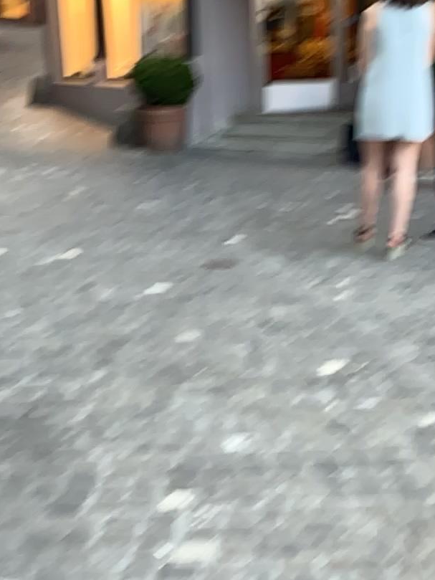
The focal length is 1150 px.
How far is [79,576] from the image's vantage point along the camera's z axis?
9.22 ft

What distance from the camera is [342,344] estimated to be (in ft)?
15.4

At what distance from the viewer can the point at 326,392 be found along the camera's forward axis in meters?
4.12

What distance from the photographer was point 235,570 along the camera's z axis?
283 cm

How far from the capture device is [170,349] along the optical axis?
462 centimetres

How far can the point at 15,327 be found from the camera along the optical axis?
4871 mm
